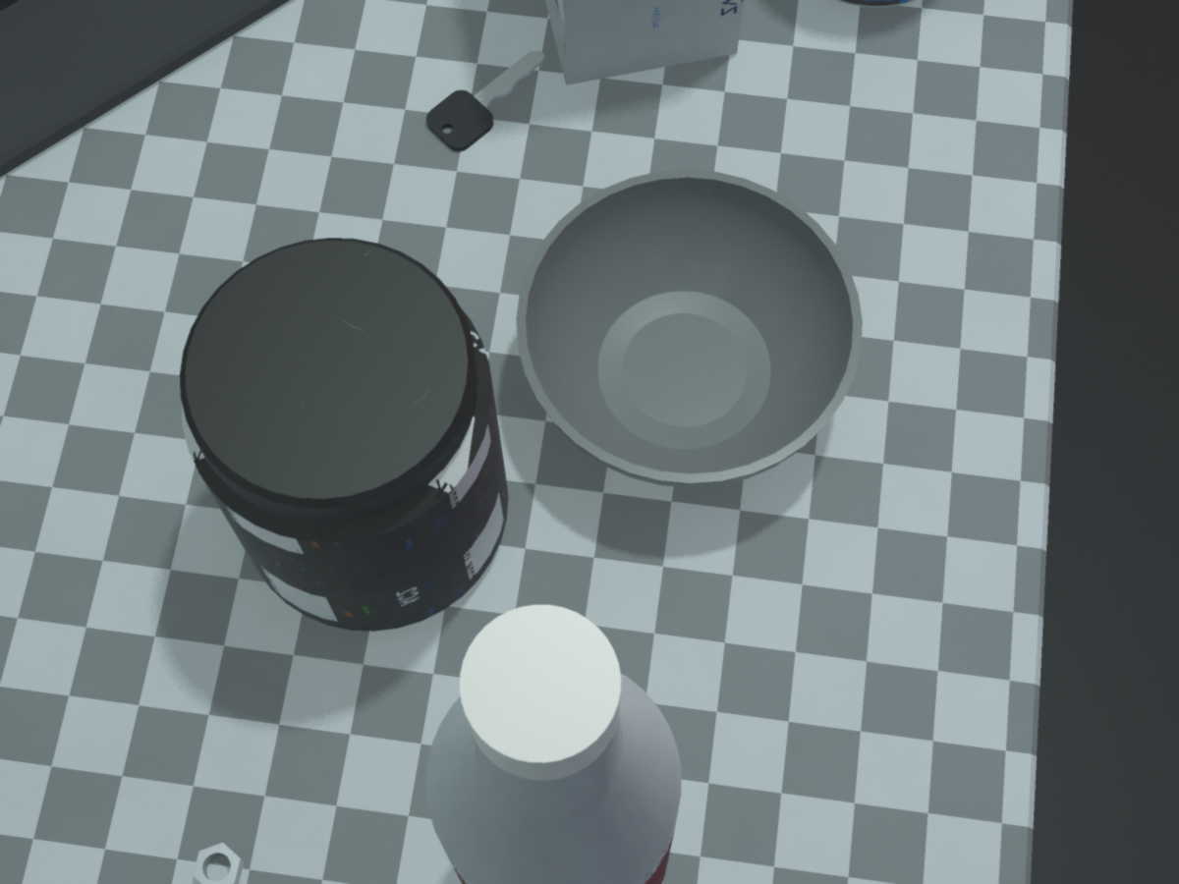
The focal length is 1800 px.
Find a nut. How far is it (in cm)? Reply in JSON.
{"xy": [213, 854], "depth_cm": 54.6}
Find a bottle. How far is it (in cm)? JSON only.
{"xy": [552, 760], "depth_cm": 32.9}
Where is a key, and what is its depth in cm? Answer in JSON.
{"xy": [474, 109], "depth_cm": 64.5}
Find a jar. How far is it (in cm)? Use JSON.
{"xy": [348, 431], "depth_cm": 47.8}
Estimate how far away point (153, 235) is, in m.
0.63
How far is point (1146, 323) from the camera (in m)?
1.59
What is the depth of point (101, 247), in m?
0.63
